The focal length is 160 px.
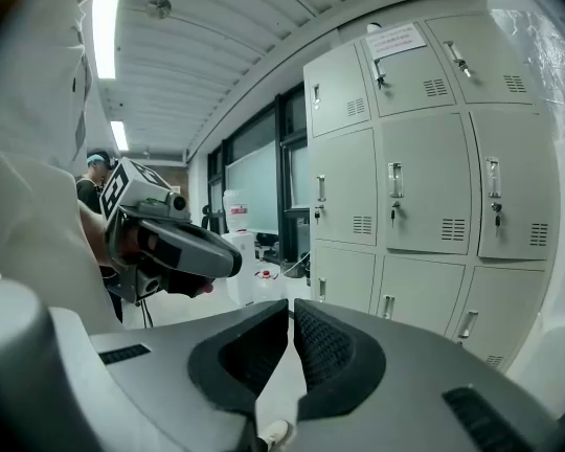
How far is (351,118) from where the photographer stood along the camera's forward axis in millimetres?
507

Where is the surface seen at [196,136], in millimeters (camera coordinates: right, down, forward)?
(-2040, -2081, 3207)

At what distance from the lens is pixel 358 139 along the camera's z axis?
0.50m

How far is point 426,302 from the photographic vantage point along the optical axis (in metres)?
0.37

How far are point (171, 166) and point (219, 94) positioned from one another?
284.9 cm

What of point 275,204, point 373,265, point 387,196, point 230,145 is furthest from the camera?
point 230,145

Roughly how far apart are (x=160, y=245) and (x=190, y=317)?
1.99 metres

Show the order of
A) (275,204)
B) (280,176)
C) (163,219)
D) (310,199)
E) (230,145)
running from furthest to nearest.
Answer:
(230,145) → (275,204) → (280,176) → (310,199) → (163,219)

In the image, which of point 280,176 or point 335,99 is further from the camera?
point 280,176

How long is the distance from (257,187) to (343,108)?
193.5 cm

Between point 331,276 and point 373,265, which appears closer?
point 373,265

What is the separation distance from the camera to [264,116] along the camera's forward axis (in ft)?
7.13

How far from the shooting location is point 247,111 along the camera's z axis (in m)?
2.15

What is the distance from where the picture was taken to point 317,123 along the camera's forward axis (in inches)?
24.32

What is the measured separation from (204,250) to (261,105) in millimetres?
2611

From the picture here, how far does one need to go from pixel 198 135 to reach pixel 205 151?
0.47 metres

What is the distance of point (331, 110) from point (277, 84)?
64.49 inches

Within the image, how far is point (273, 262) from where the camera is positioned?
2.15m

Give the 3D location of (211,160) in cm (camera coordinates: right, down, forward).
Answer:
(-178.5, -163.5, 367.5)

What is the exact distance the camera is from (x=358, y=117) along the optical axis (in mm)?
486

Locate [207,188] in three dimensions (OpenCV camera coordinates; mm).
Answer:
(-1901, -937, 3799)

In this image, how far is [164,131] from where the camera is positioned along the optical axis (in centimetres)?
263.2

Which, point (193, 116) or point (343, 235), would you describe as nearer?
point (343, 235)
